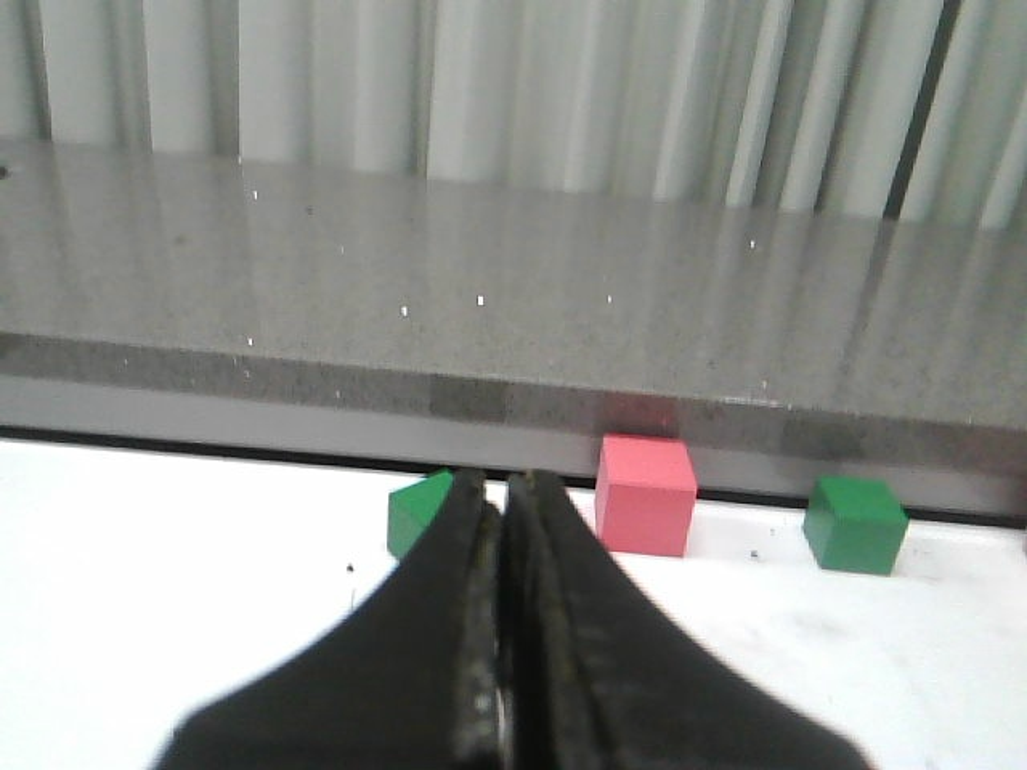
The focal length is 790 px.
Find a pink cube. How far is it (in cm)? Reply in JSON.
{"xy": [647, 488], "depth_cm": 52.2}
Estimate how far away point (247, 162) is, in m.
1.126
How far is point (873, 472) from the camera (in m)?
0.594
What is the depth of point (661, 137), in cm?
111.5
